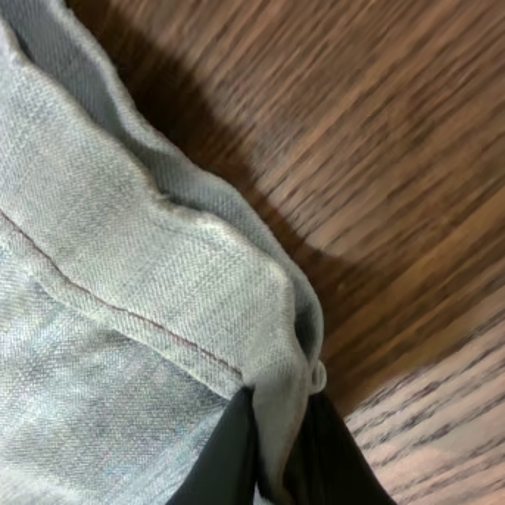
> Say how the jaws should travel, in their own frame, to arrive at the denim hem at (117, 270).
Left: 32 mm; up: 29 mm; forward: 6 mm
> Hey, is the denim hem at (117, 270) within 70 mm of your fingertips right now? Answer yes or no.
Yes
